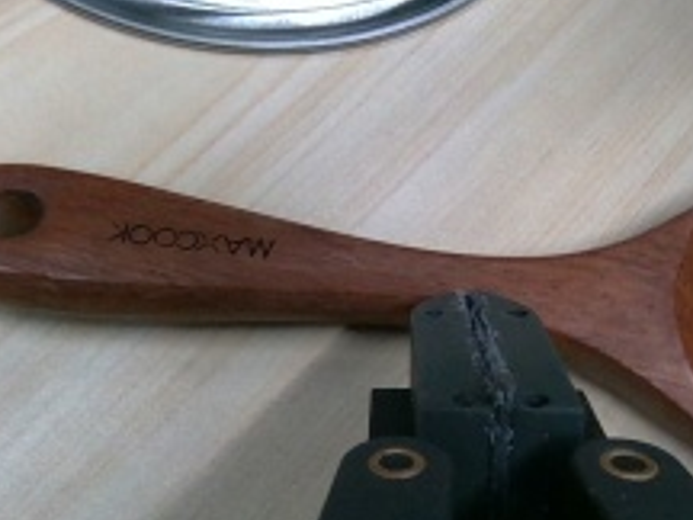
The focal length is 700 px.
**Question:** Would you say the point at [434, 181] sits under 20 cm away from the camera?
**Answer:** yes

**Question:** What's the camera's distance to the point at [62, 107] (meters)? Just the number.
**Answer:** 0.141

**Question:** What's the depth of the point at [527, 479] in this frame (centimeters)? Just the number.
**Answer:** 7.3

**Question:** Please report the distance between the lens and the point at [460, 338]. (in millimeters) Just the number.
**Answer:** 86

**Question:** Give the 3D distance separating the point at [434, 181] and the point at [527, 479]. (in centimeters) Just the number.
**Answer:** 7.7

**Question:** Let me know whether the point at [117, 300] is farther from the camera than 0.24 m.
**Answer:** no

